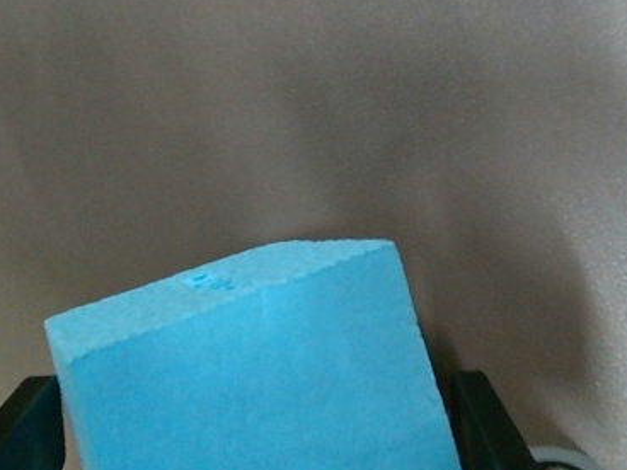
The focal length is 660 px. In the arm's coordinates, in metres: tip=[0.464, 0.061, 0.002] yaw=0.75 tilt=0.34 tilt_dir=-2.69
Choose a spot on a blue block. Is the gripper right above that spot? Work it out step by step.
Blue block: at (258, 416)
Where the gripper would land: (259, 383)
Offset right in the picture ~ 0.019 m
Offset up in the picture ~ 0.013 m, after correcting for the viewing angle (in raw pixels, the point is below the landing spot)
Picture right, in the arm's axes = (cos(yaw), sin(yaw)) = (cos(0.75), sin(0.75)) = (0.732, 0.682)
Picture up, in the arm's axes = (-sin(yaw), cos(yaw)) = (-0.682, 0.732)
Move = offset right * picture right + offset up * picture up = 0.019 * (0.732, 0.682) + 0.013 * (-0.682, 0.732) = (0.005, 0.022) m
New position = tip + move = (0.464, 0.061) + (0.005, 0.022) = (0.469, 0.083) m
Distance to move = sqrt(0.005**2 + 0.022**2) = 0.023 m
Lined up (within 0.02 m)? 0.023 >= 0.02, so no
